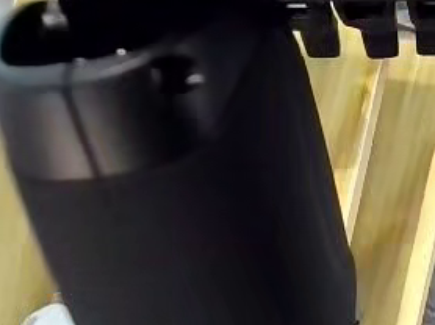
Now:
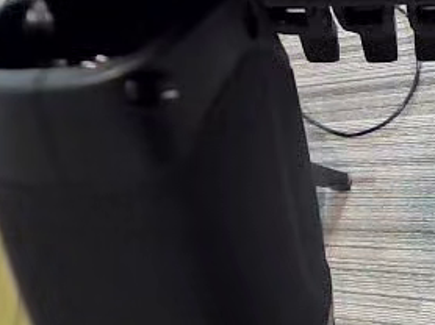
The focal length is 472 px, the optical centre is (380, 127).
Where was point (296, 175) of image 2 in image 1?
on the gripper
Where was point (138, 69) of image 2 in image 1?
on the gripper
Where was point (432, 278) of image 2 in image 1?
out of view
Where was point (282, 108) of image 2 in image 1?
on the gripper
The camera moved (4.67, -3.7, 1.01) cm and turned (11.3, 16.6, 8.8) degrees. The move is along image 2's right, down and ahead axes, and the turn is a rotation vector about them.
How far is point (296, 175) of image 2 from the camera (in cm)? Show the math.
Same point in image 1: it moves with the camera, so can't triangulate
Depth ≈ 6.2 cm
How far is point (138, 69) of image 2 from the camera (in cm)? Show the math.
Same point in image 1: it moves with the camera, so can't triangulate
Depth ≈ 4.2 cm
